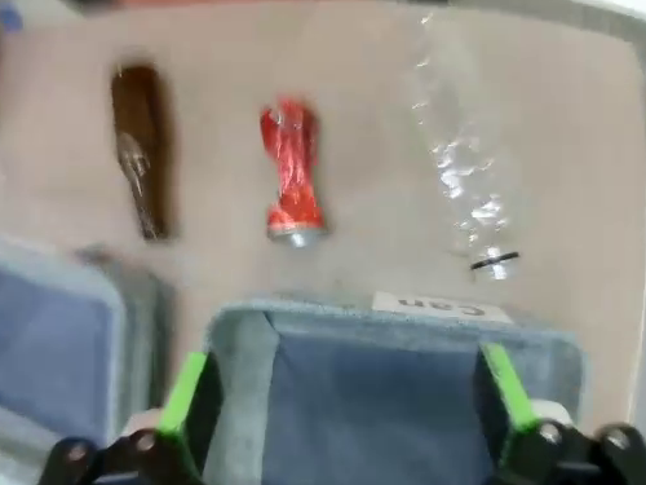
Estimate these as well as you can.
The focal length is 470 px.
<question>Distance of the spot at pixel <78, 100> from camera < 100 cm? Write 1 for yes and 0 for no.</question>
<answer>1</answer>
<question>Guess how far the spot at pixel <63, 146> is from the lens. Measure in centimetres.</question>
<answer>Maybe 45.7 cm.</answer>
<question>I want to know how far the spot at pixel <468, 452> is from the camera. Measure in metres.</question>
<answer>It's roughly 0.368 m from the lens.</answer>
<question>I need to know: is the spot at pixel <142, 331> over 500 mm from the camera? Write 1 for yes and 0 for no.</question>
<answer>0</answer>
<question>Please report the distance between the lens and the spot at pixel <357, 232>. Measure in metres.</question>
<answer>I'd say 0.410 m.</answer>
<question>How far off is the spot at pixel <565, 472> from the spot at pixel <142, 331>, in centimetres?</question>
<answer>Roughly 33.9 cm in a straight line.</answer>
